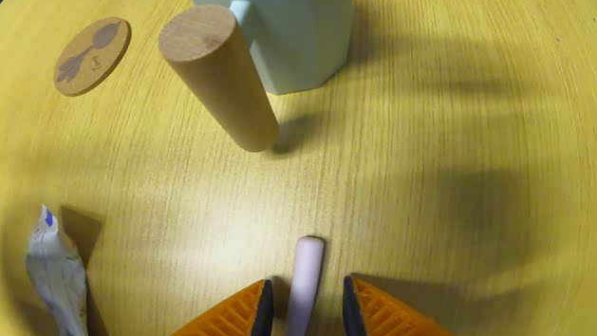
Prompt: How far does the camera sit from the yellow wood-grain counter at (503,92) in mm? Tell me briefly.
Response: Looks like 151 millimeters.

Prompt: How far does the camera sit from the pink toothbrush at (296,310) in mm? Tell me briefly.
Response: It's about 134 millimeters away.

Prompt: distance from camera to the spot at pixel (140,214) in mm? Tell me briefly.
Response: I'd say 161 millimeters.

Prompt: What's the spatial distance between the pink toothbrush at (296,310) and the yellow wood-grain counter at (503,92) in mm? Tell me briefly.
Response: It comes to 184 millimeters.

